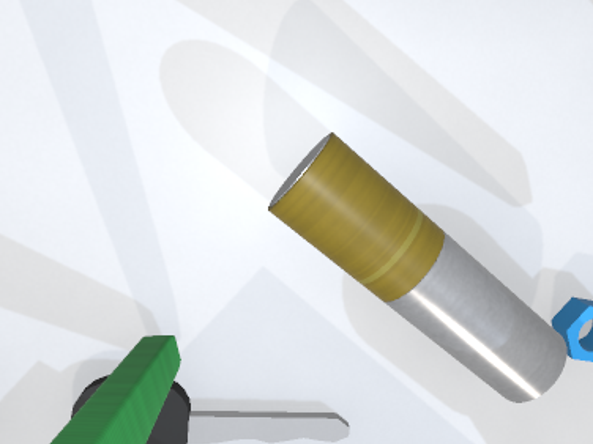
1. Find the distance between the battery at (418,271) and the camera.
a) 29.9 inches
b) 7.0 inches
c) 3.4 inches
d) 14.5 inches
c
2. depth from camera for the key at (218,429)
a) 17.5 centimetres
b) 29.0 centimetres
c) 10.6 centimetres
c
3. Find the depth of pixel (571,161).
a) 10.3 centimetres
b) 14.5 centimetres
a
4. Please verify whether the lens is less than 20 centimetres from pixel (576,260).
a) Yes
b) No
a
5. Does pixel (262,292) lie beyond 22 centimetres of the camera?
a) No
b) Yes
a
